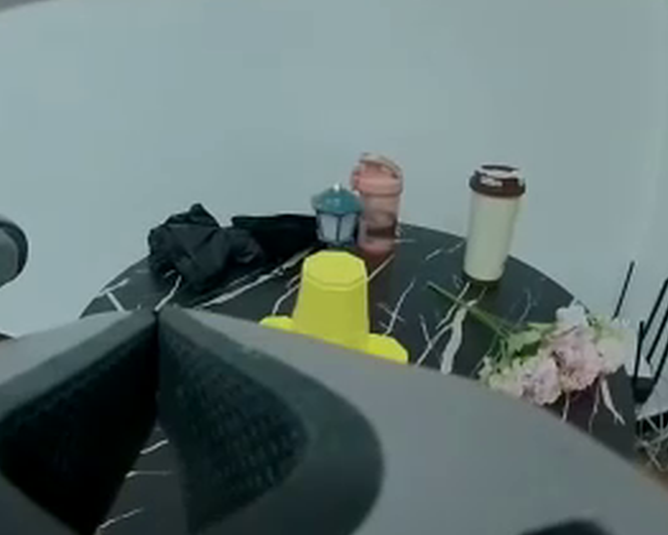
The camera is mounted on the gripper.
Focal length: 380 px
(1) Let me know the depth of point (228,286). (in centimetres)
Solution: 67.9 centimetres
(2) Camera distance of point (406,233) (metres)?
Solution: 0.909 metres
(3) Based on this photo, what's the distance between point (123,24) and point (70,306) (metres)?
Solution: 0.971 metres
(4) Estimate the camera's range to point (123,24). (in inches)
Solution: 27.4 inches
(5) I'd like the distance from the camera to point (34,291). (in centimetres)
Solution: 112.5 centimetres
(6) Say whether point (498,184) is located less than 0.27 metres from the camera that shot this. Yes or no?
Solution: no
